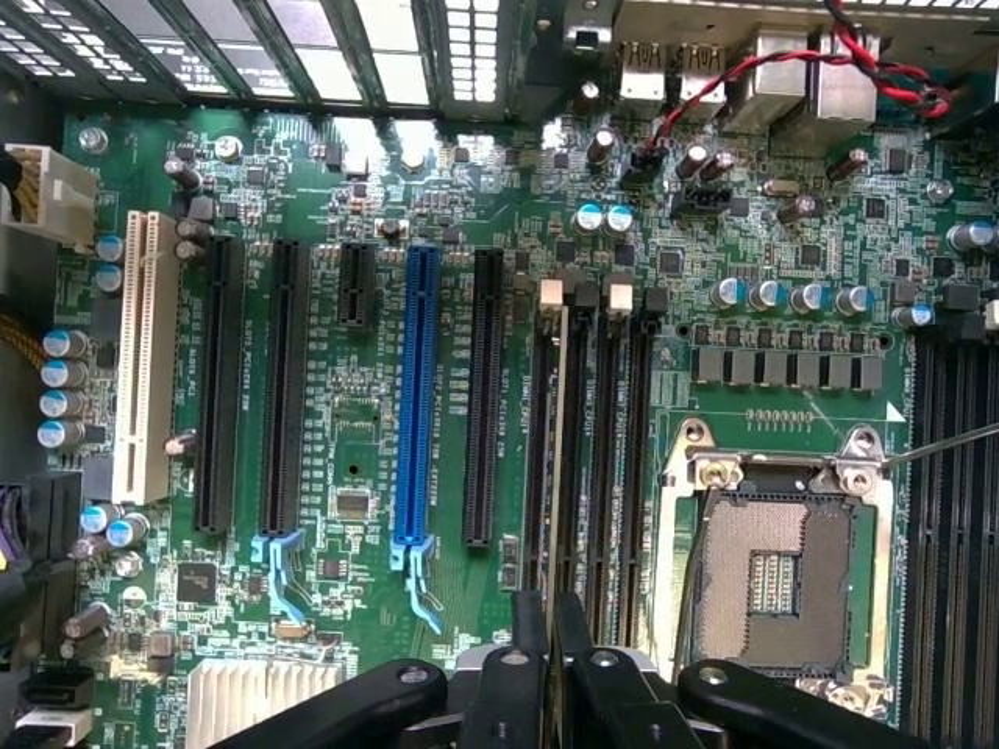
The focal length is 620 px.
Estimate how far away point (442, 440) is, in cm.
19.5
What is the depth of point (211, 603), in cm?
19.2
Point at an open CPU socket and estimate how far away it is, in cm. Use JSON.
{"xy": [781, 579], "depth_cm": 19.6}
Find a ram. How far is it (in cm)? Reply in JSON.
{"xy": [558, 453], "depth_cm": 19.3}
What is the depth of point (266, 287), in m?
0.193
